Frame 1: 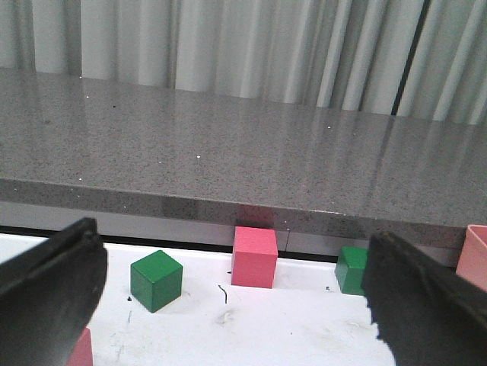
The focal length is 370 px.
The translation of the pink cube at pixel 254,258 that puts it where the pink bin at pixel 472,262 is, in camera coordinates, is 12.4 inches right, 0.5 inches down and 1.2 inches forward.
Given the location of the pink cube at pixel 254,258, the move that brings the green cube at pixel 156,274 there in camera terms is 4.8 inches right, 0.3 inches up and 1.9 inches forward.
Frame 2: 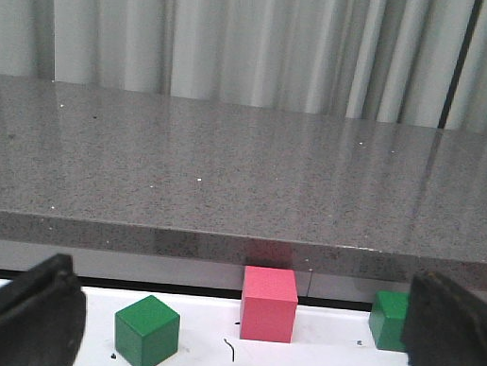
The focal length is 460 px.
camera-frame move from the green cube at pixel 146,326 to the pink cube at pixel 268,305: 4.8 inches right, 0.3 inches up and 1.9 inches forward
